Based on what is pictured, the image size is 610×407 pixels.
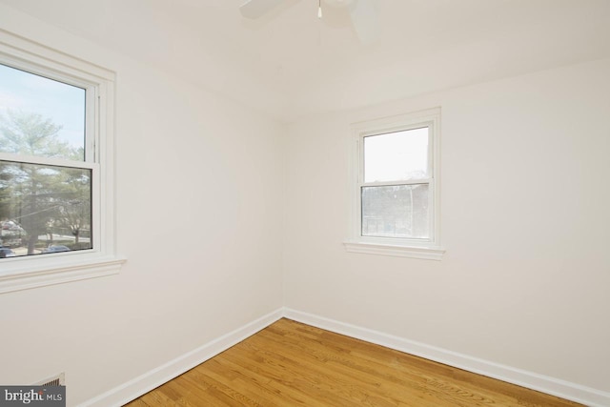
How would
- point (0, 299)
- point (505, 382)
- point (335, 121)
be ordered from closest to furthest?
1. point (0, 299)
2. point (505, 382)
3. point (335, 121)

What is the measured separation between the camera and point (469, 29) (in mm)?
1887

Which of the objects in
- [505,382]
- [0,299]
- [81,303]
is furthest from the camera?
[505,382]

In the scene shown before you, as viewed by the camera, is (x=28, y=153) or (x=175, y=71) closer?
(x=28, y=153)

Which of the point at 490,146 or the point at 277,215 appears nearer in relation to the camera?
the point at 490,146

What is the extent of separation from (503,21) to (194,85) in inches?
92.2

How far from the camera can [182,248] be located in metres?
2.29

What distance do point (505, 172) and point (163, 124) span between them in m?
2.75

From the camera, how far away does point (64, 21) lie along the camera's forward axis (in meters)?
1.58

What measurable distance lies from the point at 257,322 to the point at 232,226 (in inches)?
45.0

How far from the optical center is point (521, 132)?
7.03 feet

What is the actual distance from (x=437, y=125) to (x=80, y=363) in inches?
127

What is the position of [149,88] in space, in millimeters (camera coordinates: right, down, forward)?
(-1165, -862, 2041)

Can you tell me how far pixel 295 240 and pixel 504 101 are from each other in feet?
8.01

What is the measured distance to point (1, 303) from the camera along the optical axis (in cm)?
143

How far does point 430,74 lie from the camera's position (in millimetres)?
2322

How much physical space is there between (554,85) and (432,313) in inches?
81.3

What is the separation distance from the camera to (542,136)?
6.81 ft

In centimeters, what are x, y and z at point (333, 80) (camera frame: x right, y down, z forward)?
(27, -119, 265)

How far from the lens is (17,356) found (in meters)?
1.48

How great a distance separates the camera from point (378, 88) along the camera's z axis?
8.47 ft

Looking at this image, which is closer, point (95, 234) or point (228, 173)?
point (95, 234)

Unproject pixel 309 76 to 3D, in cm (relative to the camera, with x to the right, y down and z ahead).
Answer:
(4, -122, 262)
